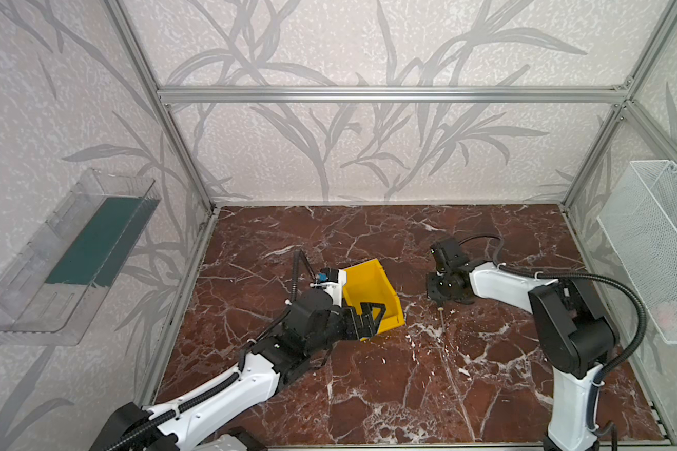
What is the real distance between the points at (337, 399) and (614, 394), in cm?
62.7
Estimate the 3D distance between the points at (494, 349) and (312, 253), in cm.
55.9
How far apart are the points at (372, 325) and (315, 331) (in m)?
0.13
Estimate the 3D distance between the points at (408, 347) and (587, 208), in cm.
74.1
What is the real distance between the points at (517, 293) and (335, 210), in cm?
72.3
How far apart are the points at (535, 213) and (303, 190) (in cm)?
76.1
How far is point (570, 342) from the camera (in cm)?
53.0
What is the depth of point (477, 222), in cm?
119.4
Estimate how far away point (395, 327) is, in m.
0.95
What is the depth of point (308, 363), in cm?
64.2
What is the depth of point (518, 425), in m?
0.81
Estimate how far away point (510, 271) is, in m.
0.66
